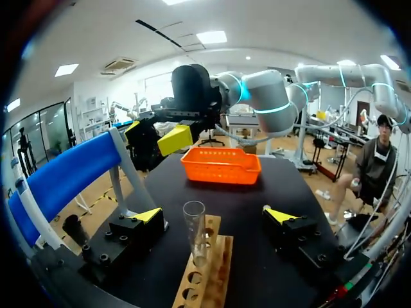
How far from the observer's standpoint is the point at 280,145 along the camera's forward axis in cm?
317.2

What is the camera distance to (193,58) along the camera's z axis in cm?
329.0

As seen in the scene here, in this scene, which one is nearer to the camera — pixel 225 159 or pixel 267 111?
pixel 267 111

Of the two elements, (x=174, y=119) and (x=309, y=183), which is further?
(x=309, y=183)

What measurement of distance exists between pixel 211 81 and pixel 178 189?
376 mm

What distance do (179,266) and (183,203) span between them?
215 mm

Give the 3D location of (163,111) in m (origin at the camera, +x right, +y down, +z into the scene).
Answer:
(-0.091, -0.091, 0.232)

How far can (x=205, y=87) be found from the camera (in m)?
0.195

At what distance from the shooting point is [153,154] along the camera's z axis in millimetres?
1331

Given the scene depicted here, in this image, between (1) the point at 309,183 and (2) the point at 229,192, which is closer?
(2) the point at 229,192

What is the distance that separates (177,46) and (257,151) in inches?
127.20

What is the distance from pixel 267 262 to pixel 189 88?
375mm

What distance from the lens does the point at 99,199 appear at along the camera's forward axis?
4.646 ft

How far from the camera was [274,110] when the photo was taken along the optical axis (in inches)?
11.26

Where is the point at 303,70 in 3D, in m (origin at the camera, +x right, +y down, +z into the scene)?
(0.397, -0.390, 0.395)

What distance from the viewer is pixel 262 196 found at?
16.83 inches

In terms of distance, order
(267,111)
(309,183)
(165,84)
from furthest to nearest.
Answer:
(165,84), (309,183), (267,111)

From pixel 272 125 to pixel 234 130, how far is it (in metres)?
1.540

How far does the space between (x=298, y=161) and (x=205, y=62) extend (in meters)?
4.202

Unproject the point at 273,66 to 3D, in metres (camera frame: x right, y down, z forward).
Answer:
(2.280, -3.509, 3.808)

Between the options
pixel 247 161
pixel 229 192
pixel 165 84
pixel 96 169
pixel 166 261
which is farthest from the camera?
pixel 165 84

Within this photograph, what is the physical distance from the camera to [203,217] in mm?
117
